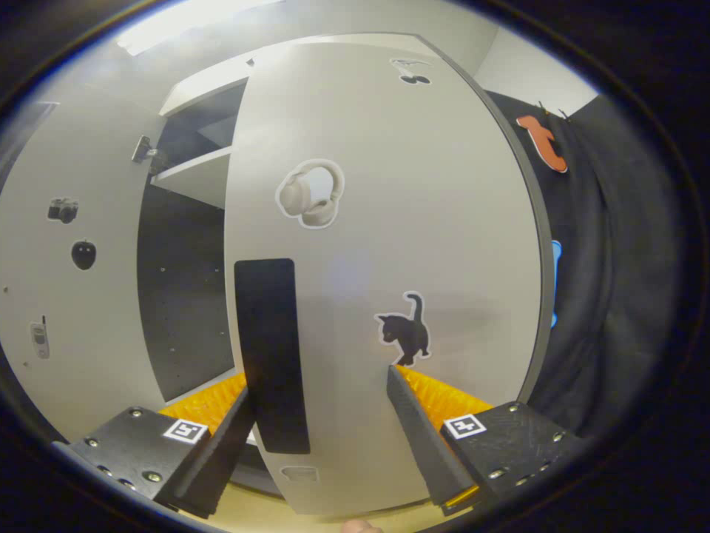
Query: How far away does point (x=473, y=340) sit from the point where this was shot?
Result: about 14.7 centimetres
Query: Estimate how far point (x=255, y=225) lies from point (x=175, y=217) in the physical scene.
Result: about 30.8 centimetres
Query: Determine whether point (x=175, y=217) or point (x=389, y=144) is closer to the camera.
Result: point (x=389, y=144)
